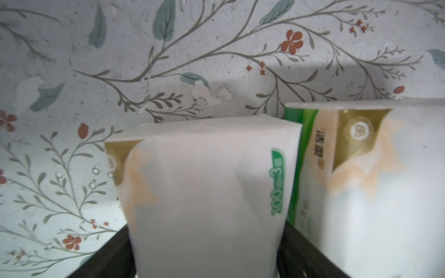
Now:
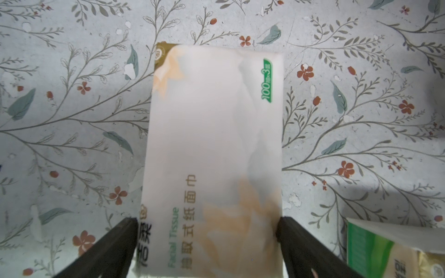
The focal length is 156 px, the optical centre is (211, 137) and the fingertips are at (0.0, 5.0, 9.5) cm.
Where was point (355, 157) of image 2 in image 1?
[306, 22]
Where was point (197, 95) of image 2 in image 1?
out of view
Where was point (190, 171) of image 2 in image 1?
out of view
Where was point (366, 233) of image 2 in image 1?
[297, 111]
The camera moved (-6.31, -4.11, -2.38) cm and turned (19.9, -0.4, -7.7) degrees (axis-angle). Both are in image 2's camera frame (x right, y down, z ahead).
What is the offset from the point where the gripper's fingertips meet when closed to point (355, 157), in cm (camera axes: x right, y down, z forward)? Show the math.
Same point in image 1: (306, 22)
Lens distortion: small, but non-square pixels can throw off triangulation
Depth by eye ≈ 14.4 cm
Right of the camera ≈ 13.4 cm
Down from the camera ≈ 1.7 cm
From the fingertips = (right, down, depth) - fingertips = (13.4, 1.7, 14.4) - (0.0, 5.0, 9.5) = (13.4, -3.3, 4.9) cm
Between the fingers? no
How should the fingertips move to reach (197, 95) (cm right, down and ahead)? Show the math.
Same point in image 1: out of view, so can't triangulate
Depth by eye ≈ 9.4 cm
Right of the camera = (x - centre x) * depth / focal length = (197 - 211) * 9.4 / 156 = -0.8 cm
Down from the camera = (y - centre y) * depth / focal length = (95 - 137) * 9.4 / 156 = -2.5 cm
From the fingertips = (right, down, depth) - fingertips = (-0.8, -2.5, 9.4) - (0.0, 5.0, 9.5) = (-0.8, -7.5, -0.1) cm
Between the fingers? no
